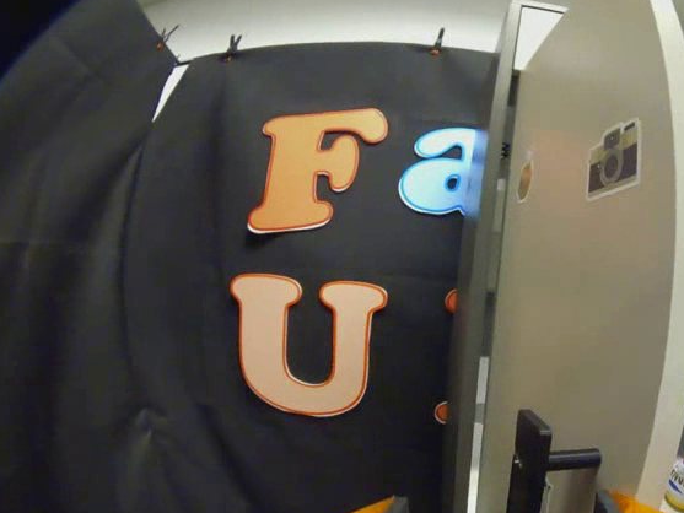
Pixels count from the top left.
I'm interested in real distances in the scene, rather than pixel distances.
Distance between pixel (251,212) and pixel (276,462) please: ~59.4 cm
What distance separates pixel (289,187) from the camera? Around 79.5 cm.
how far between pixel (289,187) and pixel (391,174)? They're about 20.6 cm apart.
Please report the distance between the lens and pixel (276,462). The depth is 76.4 cm.
